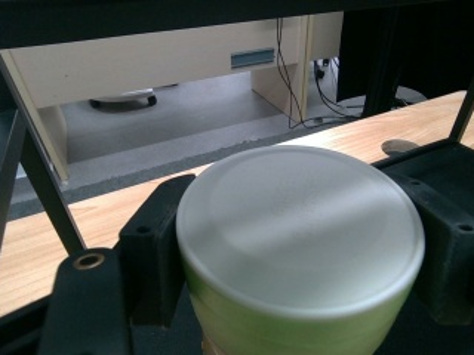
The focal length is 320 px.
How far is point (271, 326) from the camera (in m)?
0.060
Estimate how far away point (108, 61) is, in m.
1.276
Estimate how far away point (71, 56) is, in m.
1.208
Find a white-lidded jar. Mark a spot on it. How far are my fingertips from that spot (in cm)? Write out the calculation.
Where the fingertips would meet: at (282, 199), depth: about 11.4 cm
White-lidded jar: at (301, 240), depth: about 7.0 cm
Forward = object depth - fingertip depth = 7.0 - 11.4 = -4.4 cm
Right of the fingertips: about 0.1 cm
Down from the fingertips: about 0.6 cm
Distance = sqrt(forward^2 + right^2 + down^2) = sqrt((-4.4)^2 + 0.1^2 + 0.6^2) = 4.4 cm
